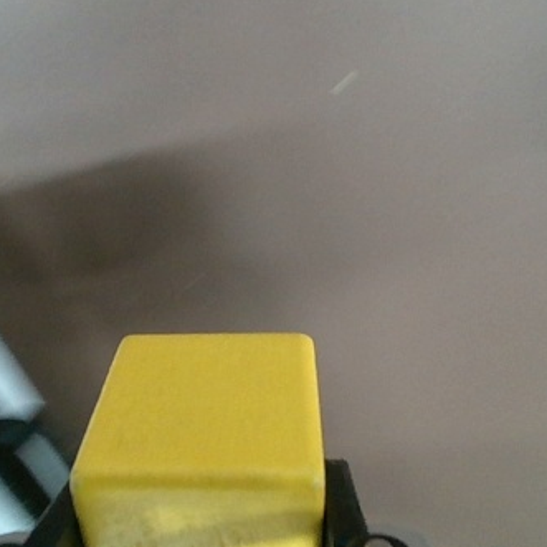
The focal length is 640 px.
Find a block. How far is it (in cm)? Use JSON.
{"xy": [199, 473], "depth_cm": 12.6}
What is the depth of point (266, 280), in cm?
43.2
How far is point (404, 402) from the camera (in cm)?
47.4
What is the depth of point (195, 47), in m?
0.35
